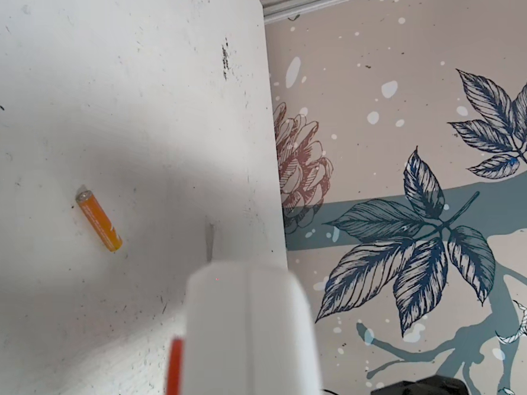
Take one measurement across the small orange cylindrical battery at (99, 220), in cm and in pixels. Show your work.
Actual span ≈ 4.5 cm
Edge pixels: (80, 190), (118, 249)
Apparent span = √((118 - 80)² + (249 - 190)²) = 70 px
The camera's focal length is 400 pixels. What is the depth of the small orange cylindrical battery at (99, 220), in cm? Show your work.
Distance = focal length × actual span / apparent span = 400 × 4.5 / 70 = 25.7 cm
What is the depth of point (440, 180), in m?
0.75
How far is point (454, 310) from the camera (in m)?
0.73
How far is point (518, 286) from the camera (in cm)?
69.4
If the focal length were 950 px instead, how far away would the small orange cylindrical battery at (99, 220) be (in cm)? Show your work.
Distance = focal length × actual span / apparent span = 950 × 4.5 / 70 = 61.1 cm
